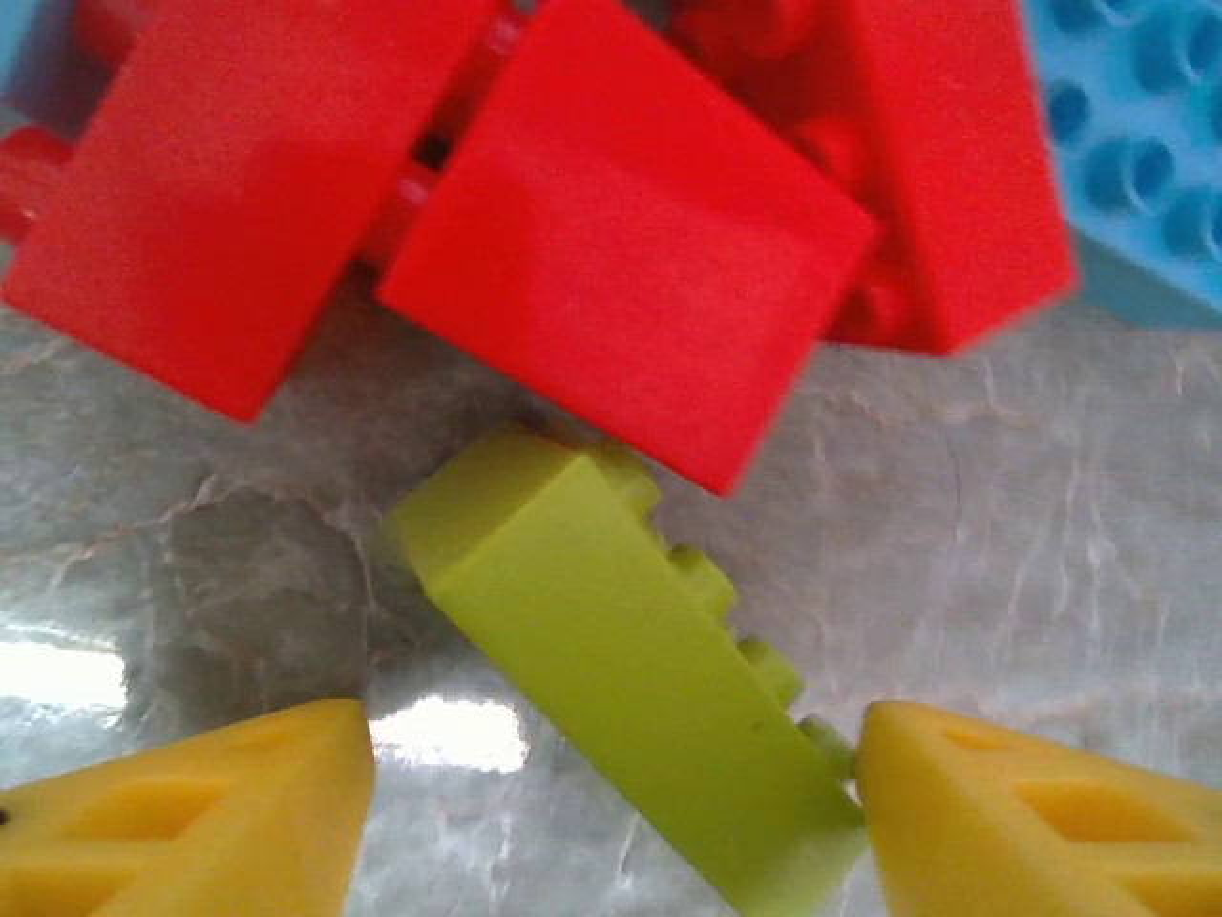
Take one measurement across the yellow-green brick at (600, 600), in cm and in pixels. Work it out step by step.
True span ~ 6.9 cm
Opposite edges: (458, 455), (854, 861)
Apparent span = sqrt((854 - 458)**2 + (861 - 455)**2) = 567 px
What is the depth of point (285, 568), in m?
0.093
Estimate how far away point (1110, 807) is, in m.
0.070
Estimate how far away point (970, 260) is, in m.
0.078
